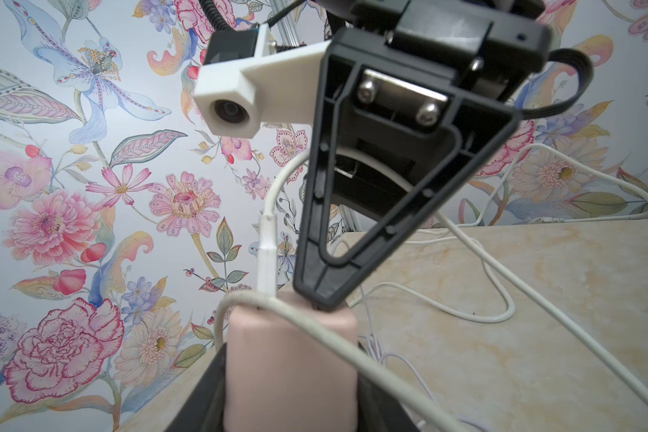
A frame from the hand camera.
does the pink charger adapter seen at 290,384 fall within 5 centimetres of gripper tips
yes
